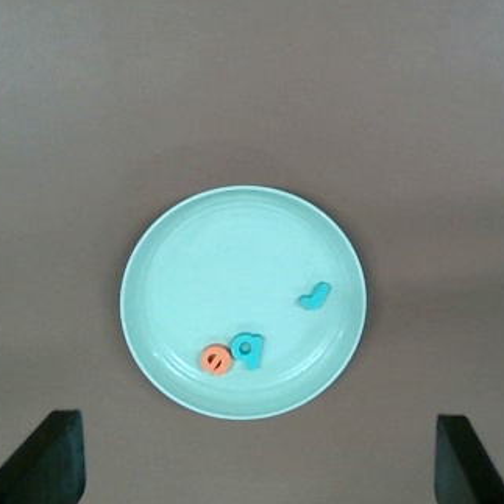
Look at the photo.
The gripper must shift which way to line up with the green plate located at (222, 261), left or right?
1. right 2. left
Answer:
2.
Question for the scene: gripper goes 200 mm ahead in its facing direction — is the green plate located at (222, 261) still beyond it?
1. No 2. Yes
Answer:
2.
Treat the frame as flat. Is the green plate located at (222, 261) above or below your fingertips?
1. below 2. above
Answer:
2.
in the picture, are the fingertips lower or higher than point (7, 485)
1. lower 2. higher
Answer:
2.
